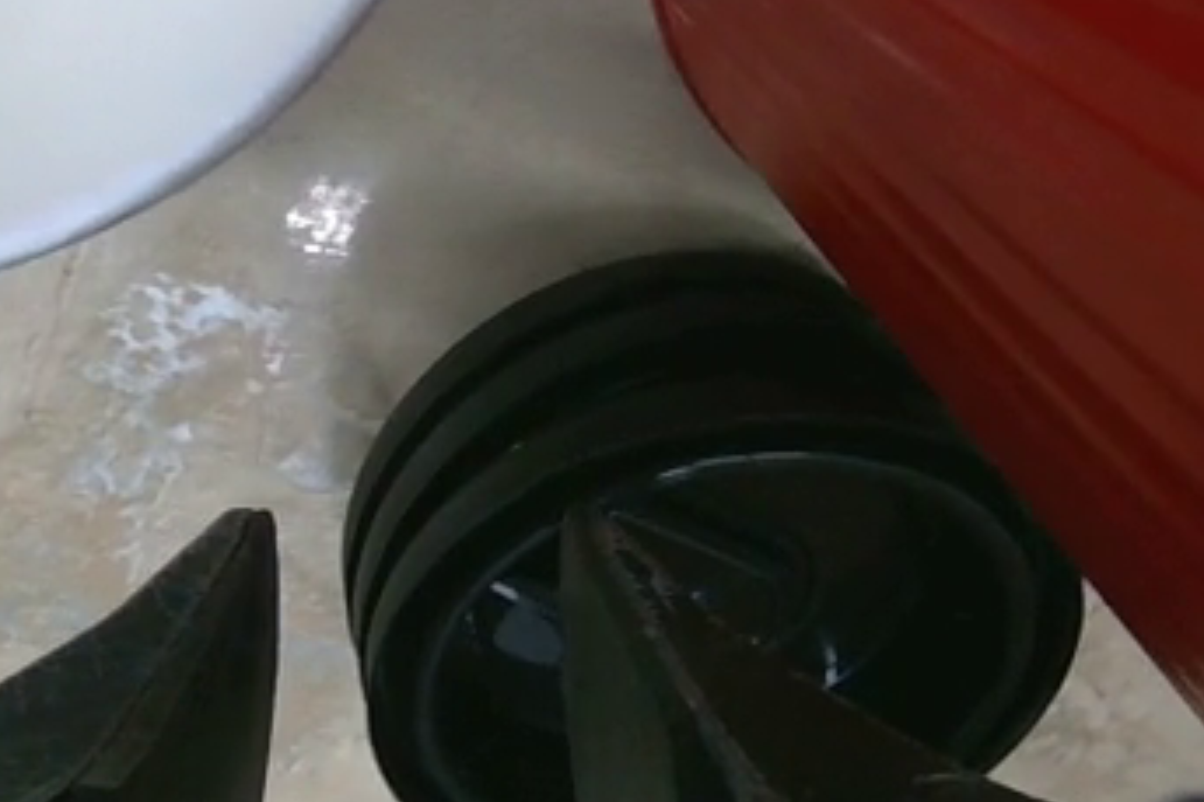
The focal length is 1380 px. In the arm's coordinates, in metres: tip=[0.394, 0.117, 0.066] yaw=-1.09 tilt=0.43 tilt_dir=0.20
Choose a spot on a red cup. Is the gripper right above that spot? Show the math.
Red cup: at (1104, 36)
Spot straight below the gripper: (384, 382)
Error right in the picture ≈ 0.039 m
Error up in the picture ≈ 0.063 m
Picture right, in the arm's axes = (cos(yaw), sin(yaw)) = (cos(-1.09), sin(-1.09)) = (0.462, -0.887)
Picture up, in the arm's axes = (-sin(yaw), cos(yaw)) = (0.887, 0.462)
Move = error right × picture right + error up × picture up = 0.039 × (0.462, -0.887) + 0.063 × (0.887, 0.462) = (0.074, -0.005) m
Target = tip + move = (0.394, 0.117) + (0.074, -0.005) = (0.468, 0.112) m
Distance to move = √(0.074² + (-0.005)²) = 0.074 m
Lined up (within 0.02 m)? 0.074 ≥ 0.02, so no
